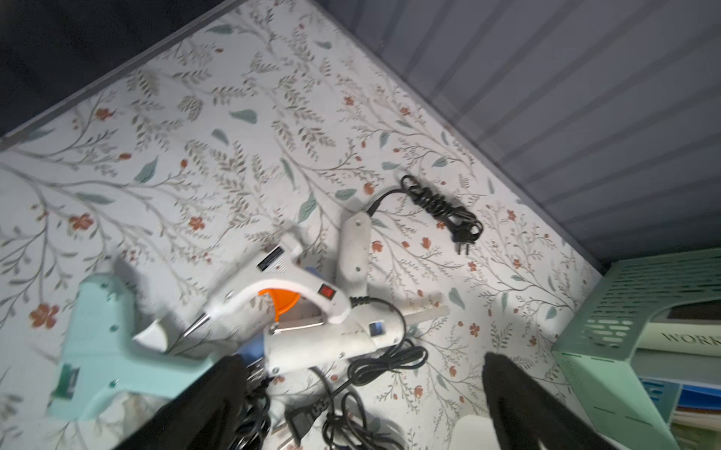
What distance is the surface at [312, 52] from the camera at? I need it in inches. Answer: 14.5 inches
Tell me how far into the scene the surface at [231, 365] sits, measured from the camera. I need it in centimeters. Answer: 9.0 centimeters
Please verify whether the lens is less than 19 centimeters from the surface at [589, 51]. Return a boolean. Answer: false
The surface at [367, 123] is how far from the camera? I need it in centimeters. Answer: 37.1 centimeters
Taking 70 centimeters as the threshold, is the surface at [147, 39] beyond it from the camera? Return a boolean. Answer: false
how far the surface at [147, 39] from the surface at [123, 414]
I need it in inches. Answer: 15.7 inches
